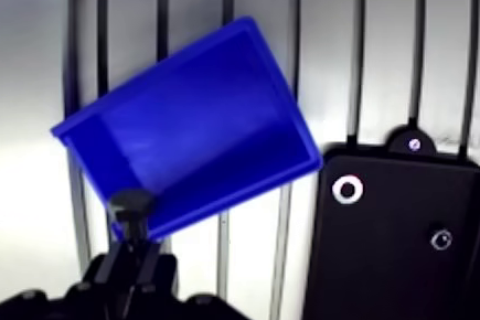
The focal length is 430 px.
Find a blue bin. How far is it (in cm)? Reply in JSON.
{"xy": [192, 135], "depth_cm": 33.0}
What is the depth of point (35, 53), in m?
0.306
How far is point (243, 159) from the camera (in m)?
0.326
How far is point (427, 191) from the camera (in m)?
0.318
